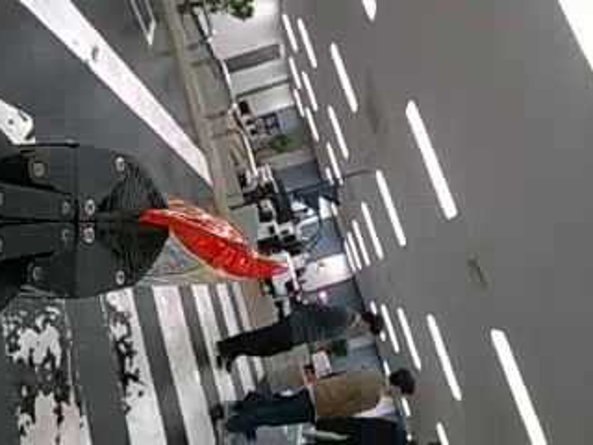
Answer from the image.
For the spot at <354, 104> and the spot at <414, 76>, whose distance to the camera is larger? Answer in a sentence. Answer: The spot at <354, 104> is deeper.
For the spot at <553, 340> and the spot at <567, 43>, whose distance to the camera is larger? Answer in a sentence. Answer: The spot at <553, 340> is deeper.
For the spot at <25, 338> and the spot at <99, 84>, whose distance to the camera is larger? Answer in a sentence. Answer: The spot at <99, 84> is deeper.
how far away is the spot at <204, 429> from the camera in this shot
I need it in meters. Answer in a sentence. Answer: The depth is 3.1m.
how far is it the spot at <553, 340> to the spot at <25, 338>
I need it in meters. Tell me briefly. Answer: ~3.2m
